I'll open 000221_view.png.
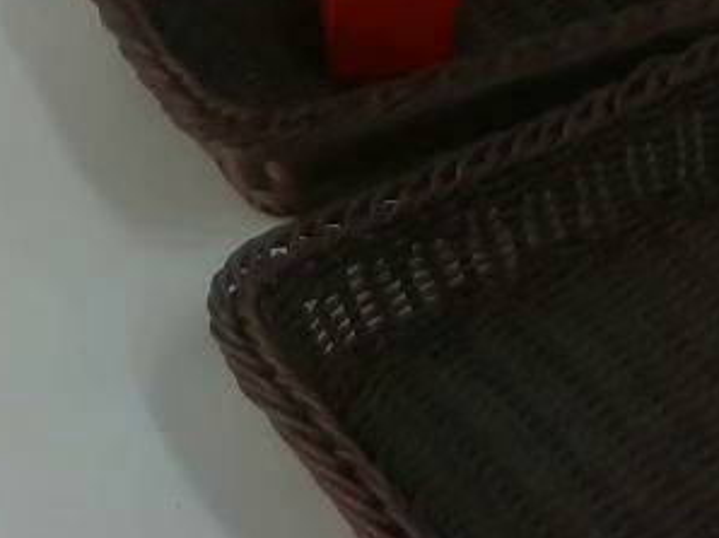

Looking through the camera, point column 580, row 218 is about 54.6 cm away.
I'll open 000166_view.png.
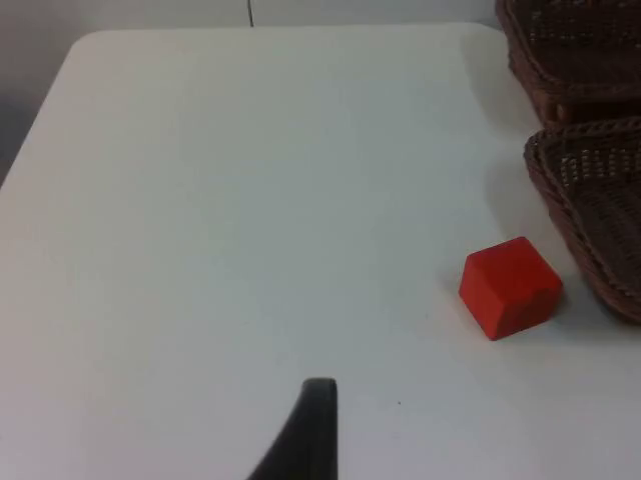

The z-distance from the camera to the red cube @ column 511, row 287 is 42.8 cm.
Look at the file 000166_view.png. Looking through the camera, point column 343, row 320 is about 47.3 cm away.
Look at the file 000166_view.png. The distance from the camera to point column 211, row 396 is 43.5 cm.
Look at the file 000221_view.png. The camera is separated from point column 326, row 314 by 49.9 cm.
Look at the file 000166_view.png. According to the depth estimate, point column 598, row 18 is 66.2 cm from the camera.
